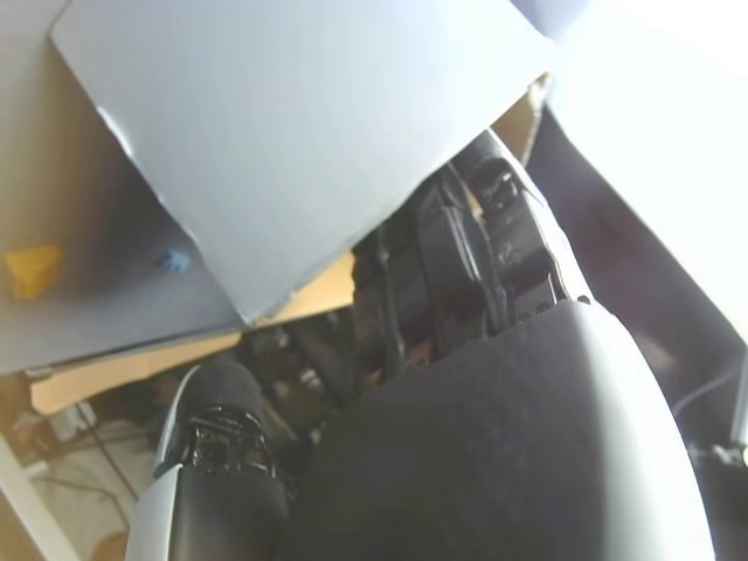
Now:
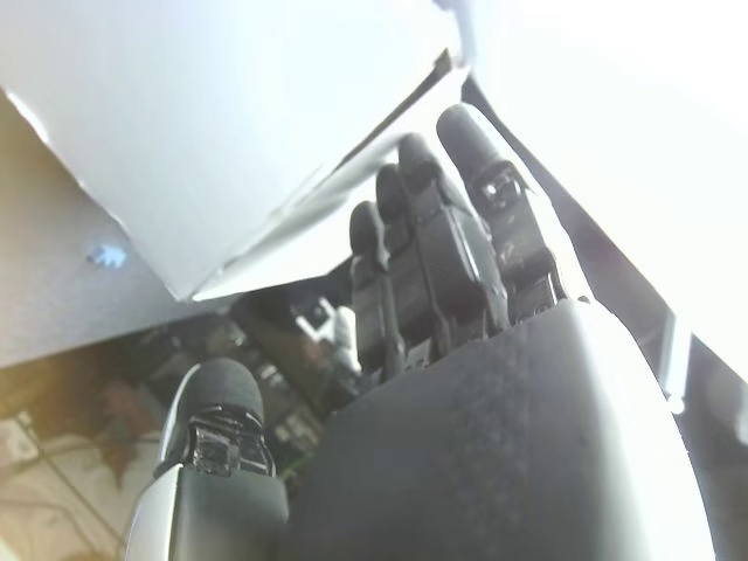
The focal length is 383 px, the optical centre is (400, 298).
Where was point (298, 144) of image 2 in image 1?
[379, 171]
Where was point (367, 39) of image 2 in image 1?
[461, 62]
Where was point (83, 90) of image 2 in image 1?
[169, 108]
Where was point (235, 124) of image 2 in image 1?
[316, 148]
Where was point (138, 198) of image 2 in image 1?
[214, 217]
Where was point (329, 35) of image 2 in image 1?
[419, 58]
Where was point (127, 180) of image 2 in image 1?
[205, 199]
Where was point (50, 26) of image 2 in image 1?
[142, 45]
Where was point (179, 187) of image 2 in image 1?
[255, 209]
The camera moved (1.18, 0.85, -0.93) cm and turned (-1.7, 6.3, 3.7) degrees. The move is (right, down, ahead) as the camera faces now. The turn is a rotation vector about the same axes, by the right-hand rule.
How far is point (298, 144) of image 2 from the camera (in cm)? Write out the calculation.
Match in image 1: (379, 171)
Lens distortion: small
Corrected for the turn = (379, 171) rotated by (1.7, -6.3, -3.7) degrees = (327, 159)
Parallax in x = 327 - 298 = 29 px
Pixels from centre = 327 - 400 = -73 px
Depth = (focal length * move right - pixels from centre * move ahead) / parallax = (383 * 1.18 - (-73) * (-0.93)) / 29 = (451.94 - 67.89) / 29 = 384.05 / 29 = 13.2 cm
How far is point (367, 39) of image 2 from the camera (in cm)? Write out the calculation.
Match in image 1: (461, 62)
Lens distortion: small
Corrected for the turn = (461, 62) rotated by (1.7, -6.3, -3.7) degrees = (403, 46)
Parallax in x = 403 - 367 = 36 px
Pixels from centre = 403 - 400 = 3 px
Depth = (focal length * move right - pixels from centre * move ahead) / parallax = (383 * 1.18 - 3 * (-0.93)) / 36 = (451.94 - (-2.79)) / 36 = 454.73 / 36 = 12.6 cm
